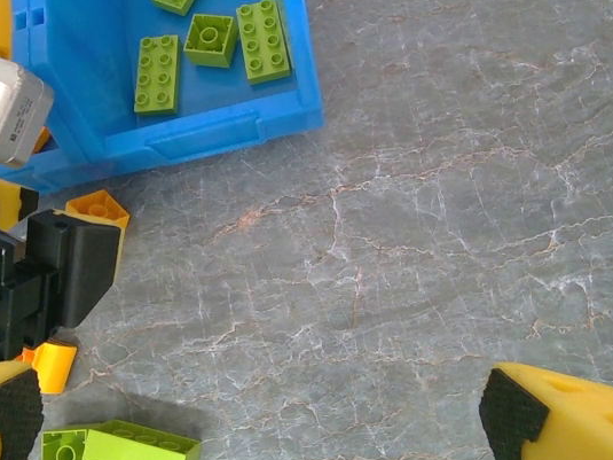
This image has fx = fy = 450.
fingertips to the blue bin near (85,12) (cm) ... 29.2
distance camera to the small orange block near (97,205) (cm) ... 32.2
required lateral move for the small orange block near (97,205) ... left
